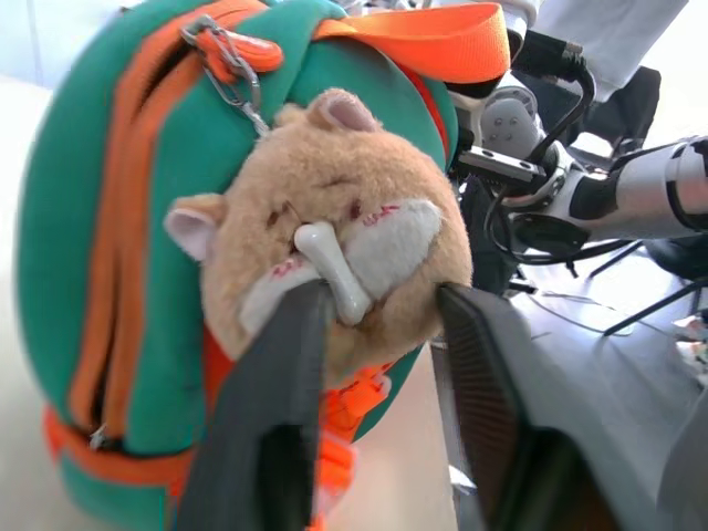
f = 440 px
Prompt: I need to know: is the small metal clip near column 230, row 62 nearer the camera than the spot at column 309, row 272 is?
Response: No.

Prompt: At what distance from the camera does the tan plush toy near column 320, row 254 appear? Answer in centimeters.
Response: 9.9 centimeters.

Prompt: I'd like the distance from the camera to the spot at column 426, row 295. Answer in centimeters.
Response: 10.1 centimeters.

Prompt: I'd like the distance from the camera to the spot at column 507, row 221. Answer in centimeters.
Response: 33.9 centimeters.

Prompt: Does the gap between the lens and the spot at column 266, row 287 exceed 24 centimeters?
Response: No.

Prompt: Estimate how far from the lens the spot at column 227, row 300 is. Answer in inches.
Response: 4.0 inches.

